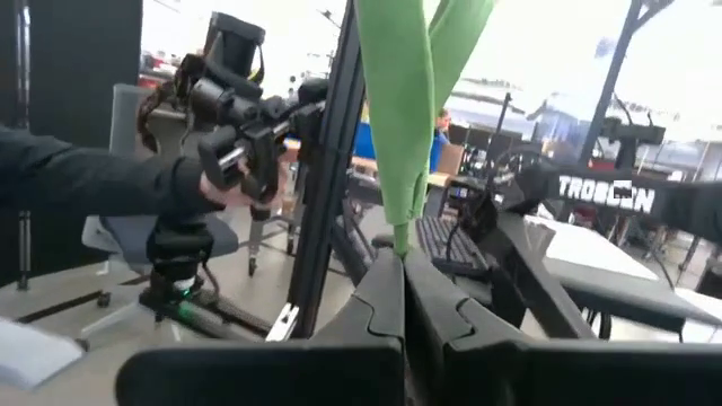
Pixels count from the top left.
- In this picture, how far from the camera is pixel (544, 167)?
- About 42.6 centimetres from the camera.
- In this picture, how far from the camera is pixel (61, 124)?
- About 178.4 centimetres from the camera.
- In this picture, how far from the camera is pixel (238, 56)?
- About 39.4 centimetres from the camera.
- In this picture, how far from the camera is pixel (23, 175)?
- About 46.8 centimetres from the camera.
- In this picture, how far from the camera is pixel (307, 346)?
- About 3.5 centimetres from the camera.
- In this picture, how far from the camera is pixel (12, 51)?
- About 156.7 centimetres from the camera.
